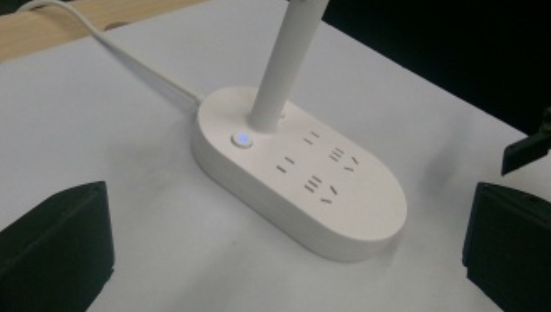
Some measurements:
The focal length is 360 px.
Am I right that pixel (464, 103) is closer to the camera than pixel (295, 192), or not?
Options: Yes | No
No
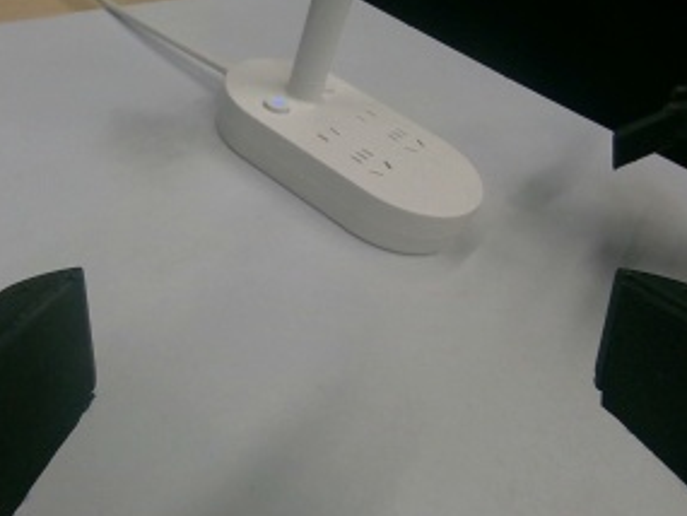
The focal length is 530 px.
Am I right that pixel (676, 107) is closer to the camera than pixel (160, 358), or not?
Options: No | Yes
No
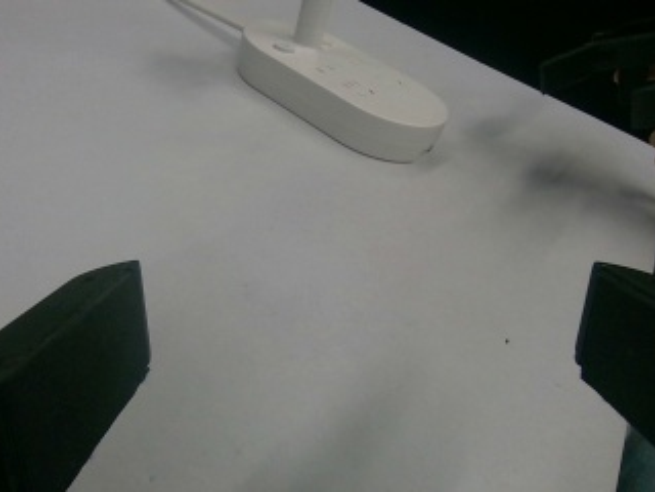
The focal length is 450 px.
Am I right that pixel (115, 218) is closer to the camera than pixel (529, 238), or not?
Options: Yes | No
Yes
